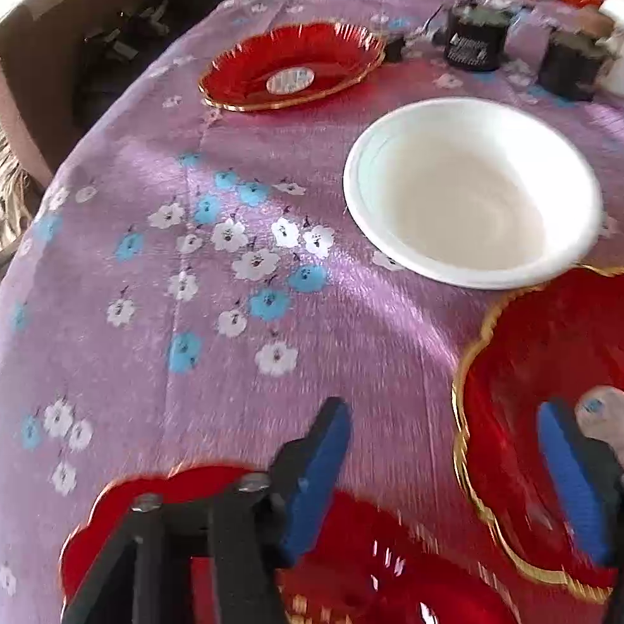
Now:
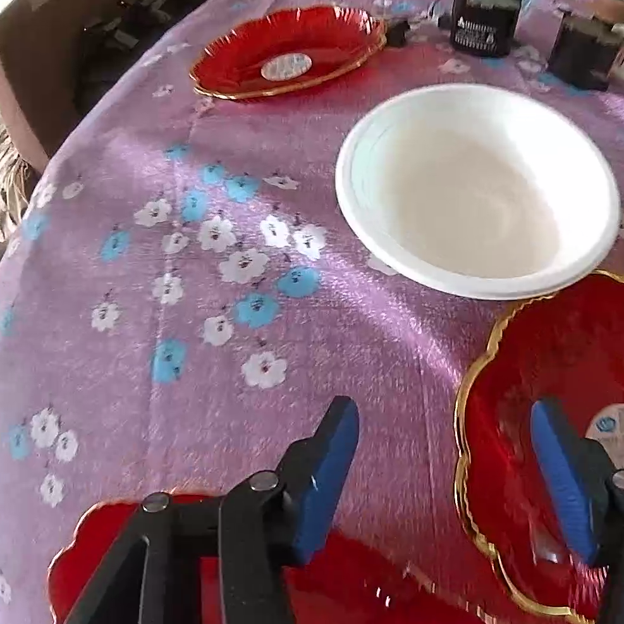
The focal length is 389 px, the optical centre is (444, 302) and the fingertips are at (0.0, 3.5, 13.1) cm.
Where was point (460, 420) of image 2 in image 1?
[458, 400]
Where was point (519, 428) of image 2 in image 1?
[512, 409]
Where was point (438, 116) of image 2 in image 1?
[434, 127]
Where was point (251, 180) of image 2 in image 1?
[262, 186]
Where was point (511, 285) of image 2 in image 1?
[502, 276]
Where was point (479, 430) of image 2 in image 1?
[476, 409]
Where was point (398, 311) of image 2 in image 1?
[400, 302]
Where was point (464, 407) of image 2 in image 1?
[461, 388]
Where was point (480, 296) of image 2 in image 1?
[474, 285]
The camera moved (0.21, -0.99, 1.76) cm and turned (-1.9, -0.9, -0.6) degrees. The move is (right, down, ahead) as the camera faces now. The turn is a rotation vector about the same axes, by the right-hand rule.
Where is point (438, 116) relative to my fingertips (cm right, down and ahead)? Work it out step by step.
Match in image 1: (434, 127)
Lens distortion: too large to triangulate
Estimated depth ≈ 19.5 cm
Right of the camera ≈ -0.3 cm
Down from the camera ≈ -10.2 cm
From the fingertips = (right, down, depth) - fingertips = (-0.3, -10.2, 19.5) - (0.0, 3.5, 13.1) = (-0.3, -13.7, 6.4) cm
Between the fingers? no
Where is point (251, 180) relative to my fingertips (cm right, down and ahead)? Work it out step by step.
Match in image 1: (262, 186)
Lens distortion: too large to triangulate
Estimated depth ≈ 19.2 cm
Right of the camera ≈ -10.9 cm
Down from the camera ≈ -6.9 cm
From the fingertips = (right, down, depth) - fingertips = (-10.9, -6.9, 19.2) - (0.0, 3.5, 13.1) = (-10.9, -10.4, 6.1) cm
Between the fingers? no
